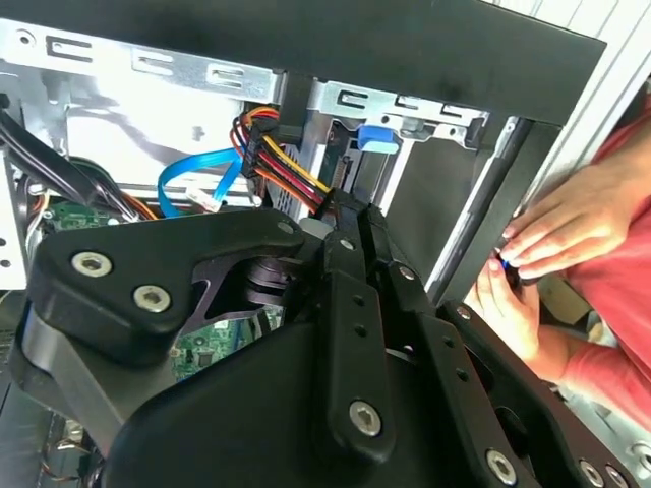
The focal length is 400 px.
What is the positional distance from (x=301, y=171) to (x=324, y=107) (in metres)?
0.03

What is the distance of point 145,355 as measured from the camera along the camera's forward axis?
0.07 metres

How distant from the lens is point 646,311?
2.068 feet

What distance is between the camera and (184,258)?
3.37 inches

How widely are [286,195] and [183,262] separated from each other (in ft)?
0.50

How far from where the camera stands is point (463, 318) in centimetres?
11.7

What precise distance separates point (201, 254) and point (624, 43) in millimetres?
471

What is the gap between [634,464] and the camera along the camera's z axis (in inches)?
75.24

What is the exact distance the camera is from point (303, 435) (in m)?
0.07

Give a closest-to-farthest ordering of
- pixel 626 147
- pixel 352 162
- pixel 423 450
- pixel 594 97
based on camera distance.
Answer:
pixel 423 450 < pixel 352 162 < pixel 594 97 < pixel 626 147

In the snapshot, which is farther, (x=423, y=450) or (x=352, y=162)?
(x=352, y=162)

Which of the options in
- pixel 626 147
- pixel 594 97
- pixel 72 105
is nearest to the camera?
pixel 72 105

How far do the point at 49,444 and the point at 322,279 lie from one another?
1.352 feet

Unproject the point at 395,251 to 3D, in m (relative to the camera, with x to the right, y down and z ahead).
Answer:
(0.025, 0.004, 0.141)

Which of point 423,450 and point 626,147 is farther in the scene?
point 626,147

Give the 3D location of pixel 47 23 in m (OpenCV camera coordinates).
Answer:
(-0.076, -0.060, 0.110)

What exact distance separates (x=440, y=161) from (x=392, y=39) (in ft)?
0.40

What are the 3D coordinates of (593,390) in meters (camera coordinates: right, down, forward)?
(0.482, 0.268, 0.712)

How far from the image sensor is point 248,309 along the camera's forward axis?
11.4 centimetres

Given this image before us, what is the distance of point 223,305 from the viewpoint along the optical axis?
110mm

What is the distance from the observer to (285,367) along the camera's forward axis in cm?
7.7

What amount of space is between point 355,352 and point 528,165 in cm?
16.0

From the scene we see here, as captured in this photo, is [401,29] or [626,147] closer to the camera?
[401,29]
